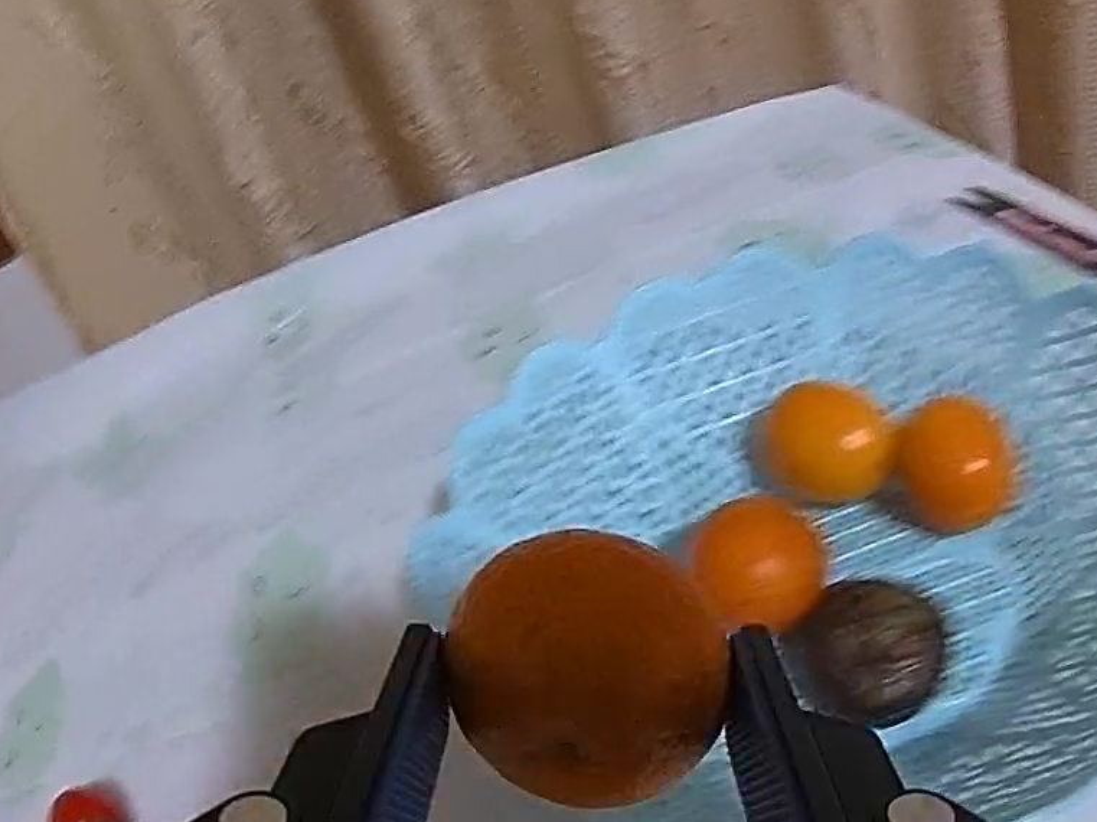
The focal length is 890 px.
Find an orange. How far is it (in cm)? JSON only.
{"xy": [760, 561], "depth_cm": 22.3}
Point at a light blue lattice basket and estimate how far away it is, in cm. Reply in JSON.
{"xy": [1080, 606], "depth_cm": 20.5}
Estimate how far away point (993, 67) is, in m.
0.75
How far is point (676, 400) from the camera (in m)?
0.30
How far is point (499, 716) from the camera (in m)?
0.11
